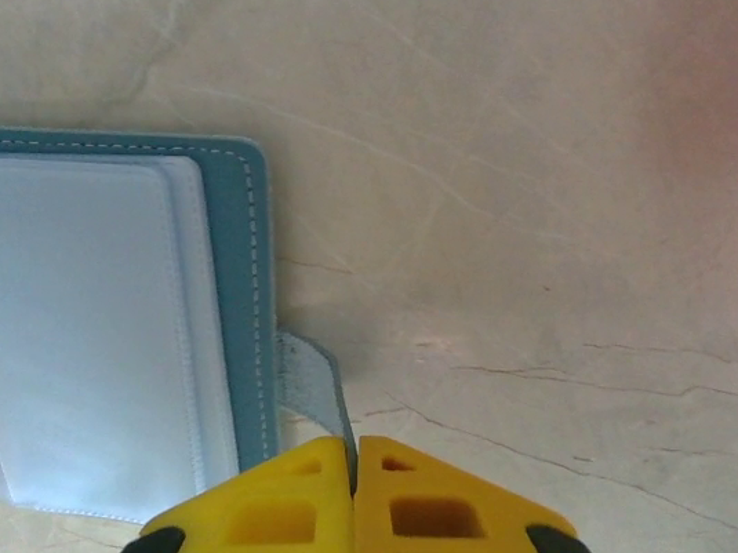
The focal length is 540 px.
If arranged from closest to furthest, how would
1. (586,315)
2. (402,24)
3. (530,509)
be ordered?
1. (530,509)
2. (402,24)
3. (586,315)

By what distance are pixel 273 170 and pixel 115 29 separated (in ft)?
0.130

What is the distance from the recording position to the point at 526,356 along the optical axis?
12.0 centimetres

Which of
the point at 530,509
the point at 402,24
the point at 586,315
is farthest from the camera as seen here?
the point at 586,315

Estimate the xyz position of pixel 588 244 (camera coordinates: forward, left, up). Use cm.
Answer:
(10.9, -4.3, 0.6)

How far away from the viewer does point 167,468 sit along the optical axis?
0.129 meters

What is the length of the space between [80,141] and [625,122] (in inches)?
4.10

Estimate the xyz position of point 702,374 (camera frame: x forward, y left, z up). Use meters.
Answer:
(0.119, -0.071, -0.021)

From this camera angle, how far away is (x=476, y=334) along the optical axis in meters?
0.119

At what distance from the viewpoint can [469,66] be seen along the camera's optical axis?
0.097m

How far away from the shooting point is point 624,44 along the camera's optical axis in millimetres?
94

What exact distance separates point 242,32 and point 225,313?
0.184 ft

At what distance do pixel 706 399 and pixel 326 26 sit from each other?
111 mm

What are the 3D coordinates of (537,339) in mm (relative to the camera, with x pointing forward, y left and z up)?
(118, -36, -14)

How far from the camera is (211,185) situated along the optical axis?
10.4 cm

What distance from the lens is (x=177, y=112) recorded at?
0.104 m

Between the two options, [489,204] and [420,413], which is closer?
[489,204]

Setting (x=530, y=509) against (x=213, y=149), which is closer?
(x=530, y=509)

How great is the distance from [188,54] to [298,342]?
0.064 m

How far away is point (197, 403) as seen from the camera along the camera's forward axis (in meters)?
0.121

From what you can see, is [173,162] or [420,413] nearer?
[173,162]

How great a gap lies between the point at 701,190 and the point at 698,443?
6.0 centimetres

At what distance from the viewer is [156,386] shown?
0.120 m
